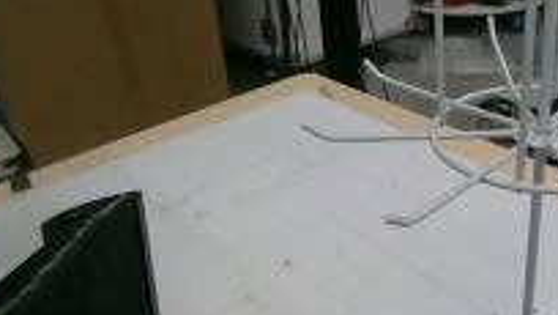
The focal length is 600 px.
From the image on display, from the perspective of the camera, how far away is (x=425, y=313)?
437 millimetres

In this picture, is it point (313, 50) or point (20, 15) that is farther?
point (313, 50)

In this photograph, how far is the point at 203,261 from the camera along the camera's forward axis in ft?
1.761

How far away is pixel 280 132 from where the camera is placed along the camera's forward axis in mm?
747

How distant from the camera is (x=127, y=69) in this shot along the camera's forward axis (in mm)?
2075

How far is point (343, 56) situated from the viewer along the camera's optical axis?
159.4 centimetres

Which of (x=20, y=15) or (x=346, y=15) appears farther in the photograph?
(x=20, y=15)

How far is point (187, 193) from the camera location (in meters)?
0.647

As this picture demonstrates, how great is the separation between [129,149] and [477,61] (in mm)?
2070

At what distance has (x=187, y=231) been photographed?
0.584 metres

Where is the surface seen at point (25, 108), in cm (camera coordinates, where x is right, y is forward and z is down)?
(-76.0, 195.5, -14.7)

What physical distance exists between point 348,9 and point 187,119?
0.834 metres

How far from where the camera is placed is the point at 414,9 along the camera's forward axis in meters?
2.882

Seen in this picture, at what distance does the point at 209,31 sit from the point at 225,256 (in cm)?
173.6

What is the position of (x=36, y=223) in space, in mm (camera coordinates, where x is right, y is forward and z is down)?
(-241, 640, 67)

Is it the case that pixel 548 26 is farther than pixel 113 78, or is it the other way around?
pixel 113 78

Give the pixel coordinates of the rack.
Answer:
[529,245]

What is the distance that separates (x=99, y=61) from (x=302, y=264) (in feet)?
5.455
